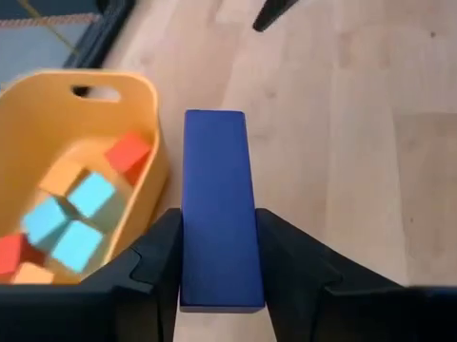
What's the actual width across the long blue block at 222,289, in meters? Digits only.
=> 0.024
